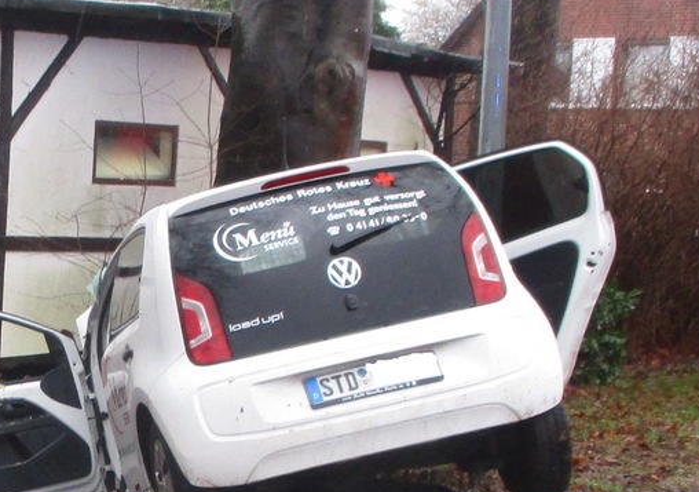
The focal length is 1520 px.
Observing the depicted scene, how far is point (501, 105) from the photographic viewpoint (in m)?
10.4

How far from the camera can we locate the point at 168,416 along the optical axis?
20.9ft

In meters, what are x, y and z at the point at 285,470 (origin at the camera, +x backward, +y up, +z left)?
(-6.33, -0.93, 0.27)

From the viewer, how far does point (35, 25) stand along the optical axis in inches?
448

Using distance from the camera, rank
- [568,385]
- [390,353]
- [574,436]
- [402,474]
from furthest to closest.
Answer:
1. [568,385]
2. [574,436]
3. [402,474]
4. [390,353]

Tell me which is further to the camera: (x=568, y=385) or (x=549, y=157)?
(x=568, y=385)

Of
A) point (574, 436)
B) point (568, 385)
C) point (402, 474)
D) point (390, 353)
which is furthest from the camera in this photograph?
point (568, 385)

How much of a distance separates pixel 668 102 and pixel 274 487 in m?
9.46

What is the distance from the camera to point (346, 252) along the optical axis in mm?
6642

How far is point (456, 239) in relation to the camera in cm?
674

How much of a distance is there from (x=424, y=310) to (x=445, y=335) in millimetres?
155

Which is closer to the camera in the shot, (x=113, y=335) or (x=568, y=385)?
(x=113, y=335)

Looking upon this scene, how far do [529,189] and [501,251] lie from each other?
5.87 ft

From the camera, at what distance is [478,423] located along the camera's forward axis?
6.51 meters

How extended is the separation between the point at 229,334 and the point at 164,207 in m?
0.71

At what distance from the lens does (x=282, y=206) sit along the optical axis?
676cm

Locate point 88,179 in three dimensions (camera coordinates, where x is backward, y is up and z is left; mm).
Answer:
(-11915, 522, 2063)

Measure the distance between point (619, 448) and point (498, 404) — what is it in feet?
10.9

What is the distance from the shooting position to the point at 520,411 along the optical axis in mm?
6558

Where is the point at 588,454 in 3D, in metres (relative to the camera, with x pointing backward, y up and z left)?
(-9.33, -1.27, -1.45)

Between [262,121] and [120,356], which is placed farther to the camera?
[262,121]

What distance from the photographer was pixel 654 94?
594 inches

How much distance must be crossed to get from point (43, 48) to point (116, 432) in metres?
4.77
